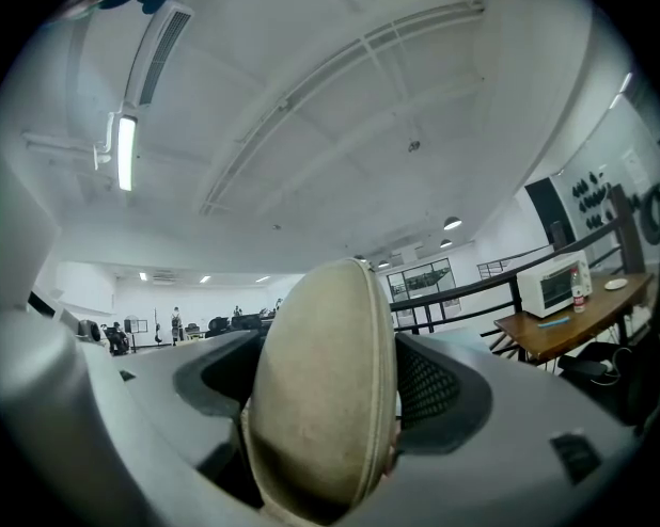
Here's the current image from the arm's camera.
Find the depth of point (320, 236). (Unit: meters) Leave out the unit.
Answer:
5.267
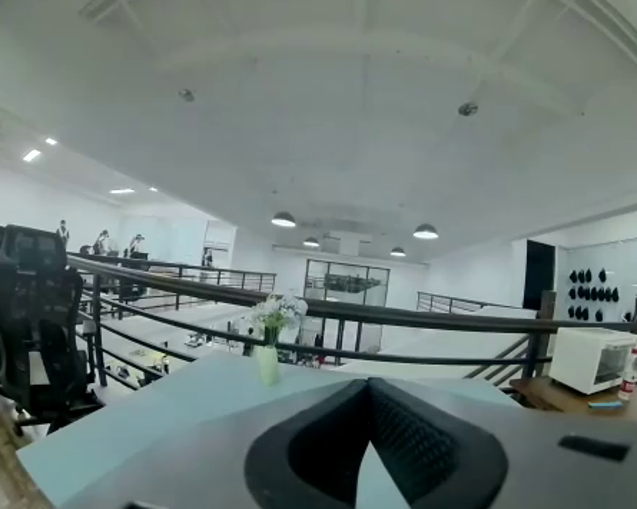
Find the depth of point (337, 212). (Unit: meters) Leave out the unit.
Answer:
5.805
